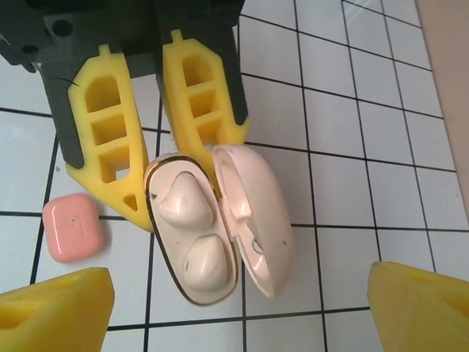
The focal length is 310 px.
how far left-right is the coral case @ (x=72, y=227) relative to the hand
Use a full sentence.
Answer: Measured left/right from the fingertips, the coral case @ (x=72, y=227) sits 14.5 cm left.
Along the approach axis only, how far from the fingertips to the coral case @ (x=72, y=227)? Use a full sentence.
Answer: The approach-axis offset between the TCP and the coral case @ (x=72, y=227) is 15.5 cm.
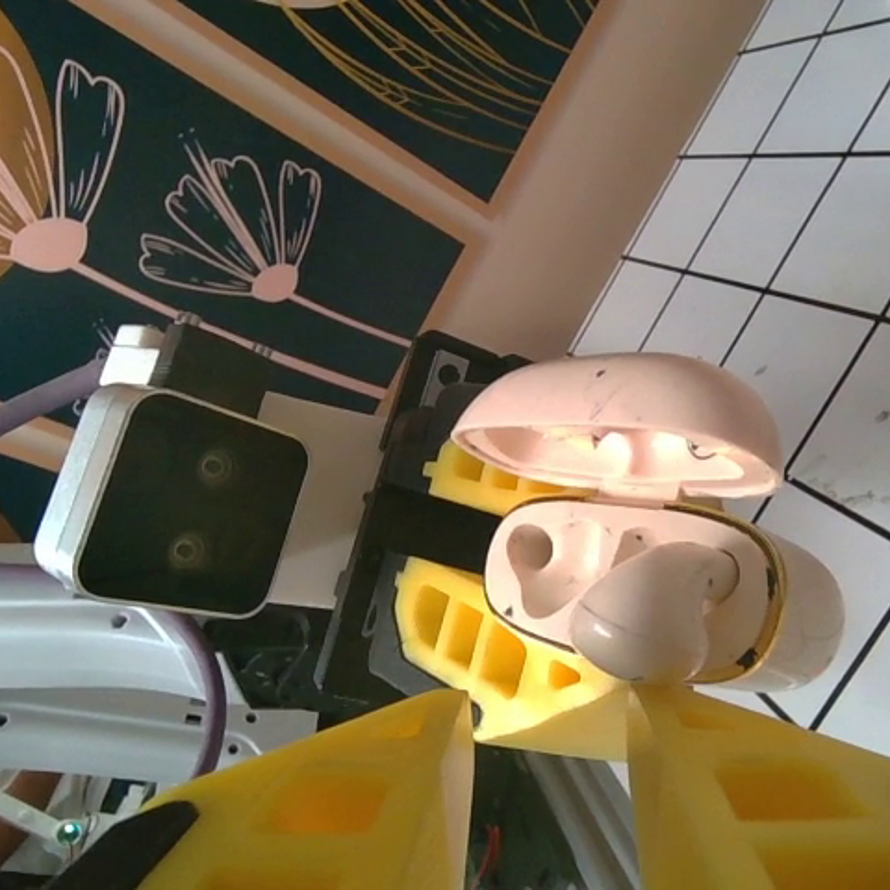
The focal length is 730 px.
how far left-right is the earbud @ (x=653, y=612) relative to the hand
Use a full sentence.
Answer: Measured left/right from the fingertips, the earbud @ (x=653, y=612) sits 1.2 cm right.
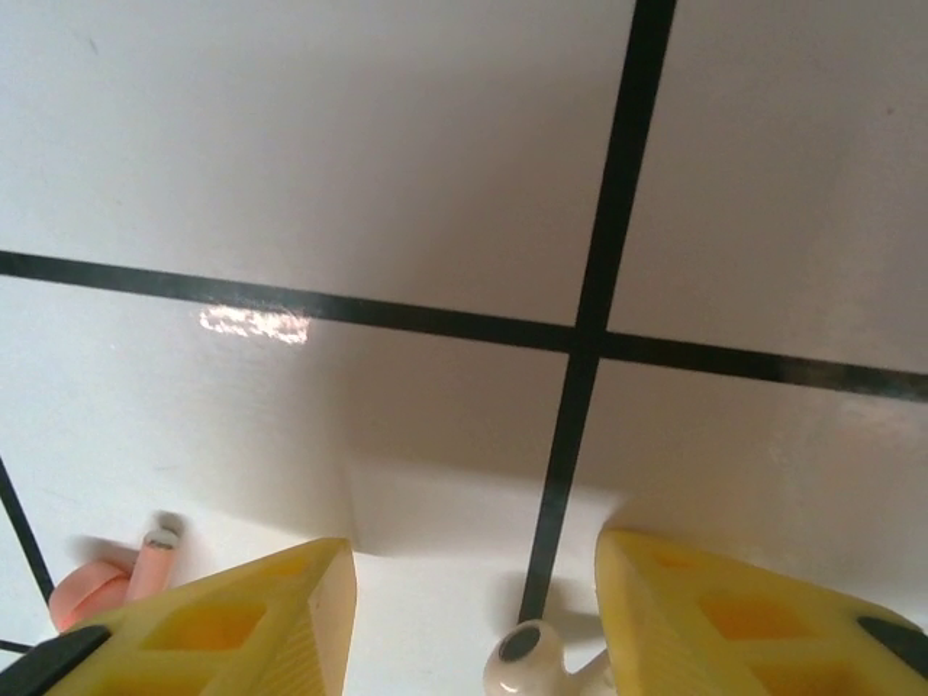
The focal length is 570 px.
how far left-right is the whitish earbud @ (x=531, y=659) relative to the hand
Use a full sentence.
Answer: Measured left/right from the fingertips, the whitish earbud @ (x=531, y=659) sits 0.8 cm right.
